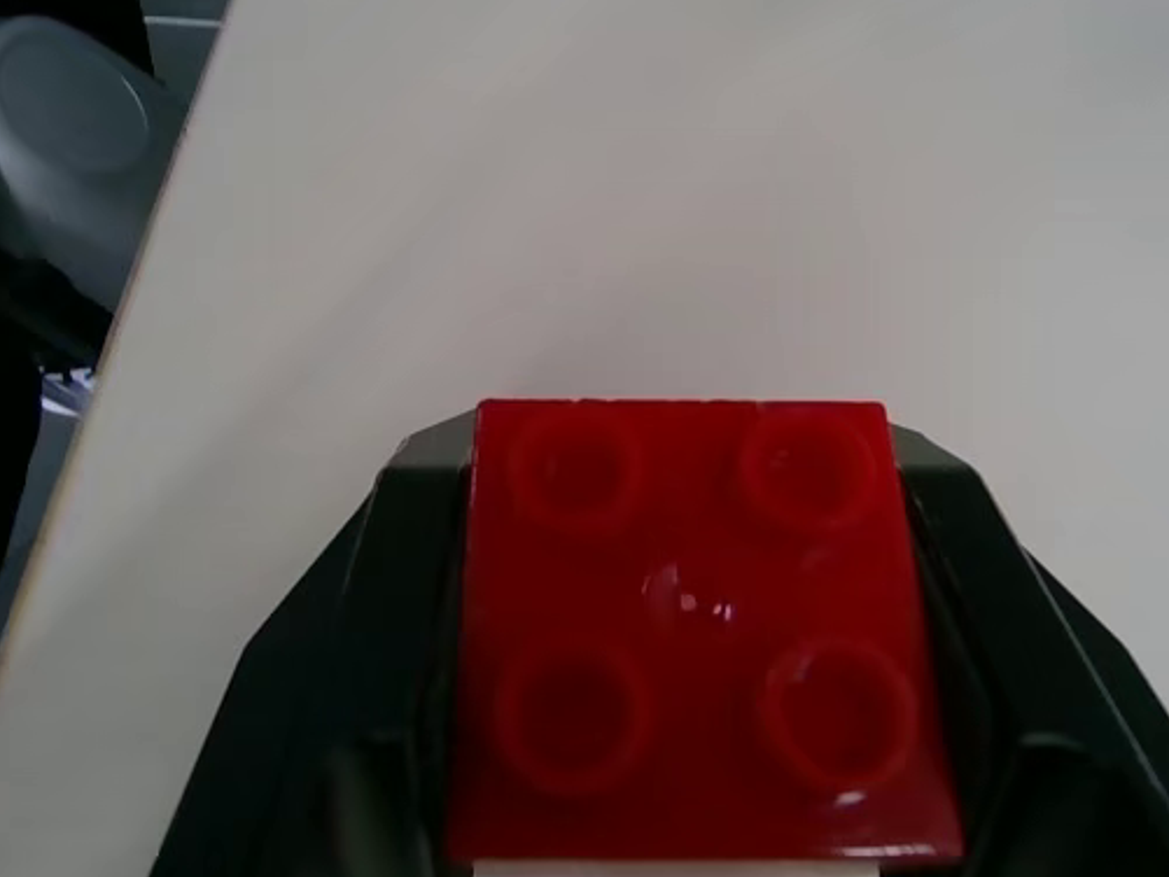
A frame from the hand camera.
Does the red cube fit in 2 in of space side to side?
Answer:
Yep
